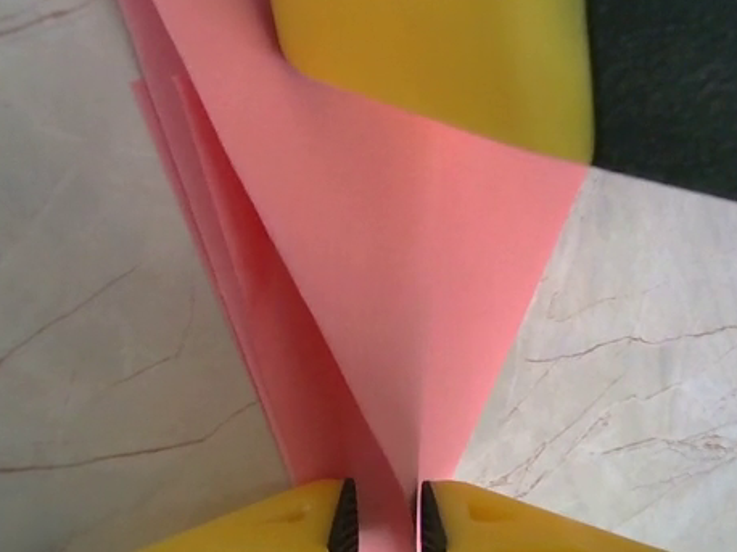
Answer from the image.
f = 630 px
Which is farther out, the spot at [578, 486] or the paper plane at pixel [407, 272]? spot at [578, 486]
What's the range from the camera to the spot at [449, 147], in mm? 91
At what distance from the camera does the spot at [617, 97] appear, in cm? 4.4
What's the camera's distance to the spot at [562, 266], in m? 0.109
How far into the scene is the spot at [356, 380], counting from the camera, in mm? 91
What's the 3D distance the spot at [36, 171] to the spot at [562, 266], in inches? 3.2
